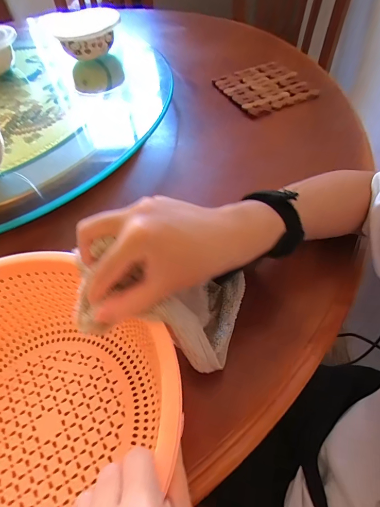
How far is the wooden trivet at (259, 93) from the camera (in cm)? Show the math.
Edges: (212, 80), (318, 96)
True span ≈ 19.3 cm
Apparent span = √((318 − 212)² + (96 − 80)²) = 107 px
Focal length ≈ 310 px
Depth = focal length × true span ÷ apparent span = 310 × 19.3 ÷ 107 = 55.9 cm
